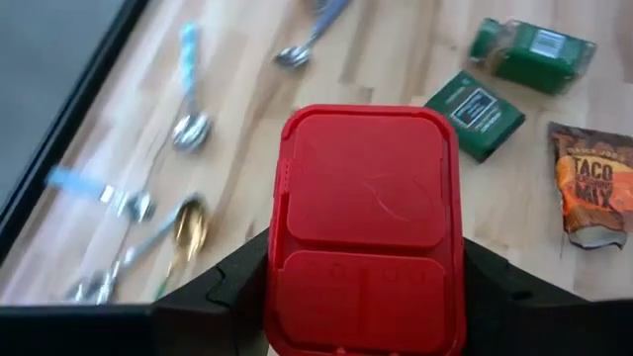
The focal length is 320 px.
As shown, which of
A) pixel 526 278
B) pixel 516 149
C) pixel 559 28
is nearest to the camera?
pixel 526 278

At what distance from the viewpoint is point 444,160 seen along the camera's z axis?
8.0 cm

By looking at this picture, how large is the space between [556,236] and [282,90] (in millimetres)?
327

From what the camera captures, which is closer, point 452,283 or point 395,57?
point 452,283

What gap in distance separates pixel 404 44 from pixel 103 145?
0.397 meters

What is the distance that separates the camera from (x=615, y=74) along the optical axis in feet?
1.115

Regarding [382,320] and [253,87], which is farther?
[253,87]

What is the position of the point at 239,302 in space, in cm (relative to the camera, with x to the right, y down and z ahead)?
(-1.6, 2.5, 6.5)

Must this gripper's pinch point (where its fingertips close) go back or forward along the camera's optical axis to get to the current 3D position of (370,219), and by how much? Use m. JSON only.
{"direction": "back", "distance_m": 0.034}

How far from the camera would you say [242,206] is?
1.152 feet

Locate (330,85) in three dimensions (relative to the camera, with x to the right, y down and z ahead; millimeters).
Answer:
(14, -115, 385)

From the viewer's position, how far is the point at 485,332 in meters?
0.068

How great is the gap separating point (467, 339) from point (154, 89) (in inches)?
17.96

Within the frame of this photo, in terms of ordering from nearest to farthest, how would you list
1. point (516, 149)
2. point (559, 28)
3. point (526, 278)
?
point (526, 278) < point (516, 149) < point (559, 28)

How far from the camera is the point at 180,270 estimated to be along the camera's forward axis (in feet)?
1.107

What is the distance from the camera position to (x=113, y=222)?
0.367 metres

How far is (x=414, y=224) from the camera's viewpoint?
7.5cm

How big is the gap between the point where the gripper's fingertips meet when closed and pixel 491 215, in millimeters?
257

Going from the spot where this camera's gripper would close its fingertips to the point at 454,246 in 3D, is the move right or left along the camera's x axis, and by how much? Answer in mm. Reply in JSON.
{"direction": "right", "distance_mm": 22}

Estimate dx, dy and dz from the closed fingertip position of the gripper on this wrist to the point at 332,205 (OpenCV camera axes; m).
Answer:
(-0.007, -0.013, -0.032)

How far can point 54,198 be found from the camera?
38.7 centimetres

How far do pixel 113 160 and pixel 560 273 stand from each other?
497 mm

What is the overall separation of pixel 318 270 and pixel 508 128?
0.304 meters

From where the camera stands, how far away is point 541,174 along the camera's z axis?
317mm

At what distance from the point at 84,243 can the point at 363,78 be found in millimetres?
376

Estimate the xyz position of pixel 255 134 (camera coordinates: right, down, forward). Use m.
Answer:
(-0.075, -0.054, 0.378)

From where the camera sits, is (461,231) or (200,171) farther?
(200,171)
